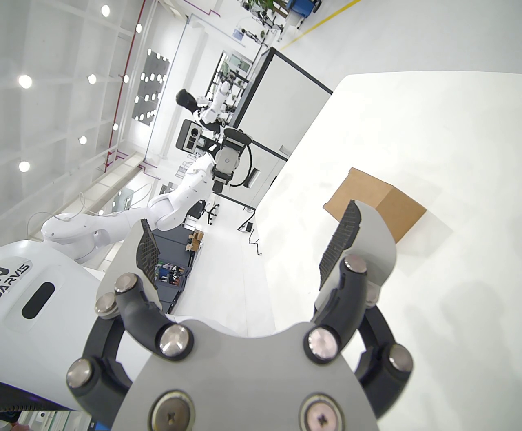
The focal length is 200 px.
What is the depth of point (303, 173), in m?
0.62
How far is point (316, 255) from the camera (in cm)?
42.8
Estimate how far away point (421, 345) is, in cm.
20.7
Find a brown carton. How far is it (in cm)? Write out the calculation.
Location: (399, 211)
Edge pixels: (336, 189), (413, 225)
Size in the image = √((413 - 336)² + (225 - 189)²) = 85 px
Real size ≈ 11.7 cm
Depth = focal length · real size / size in the image = 200 · 11.7 / 85 = 27.5 cm
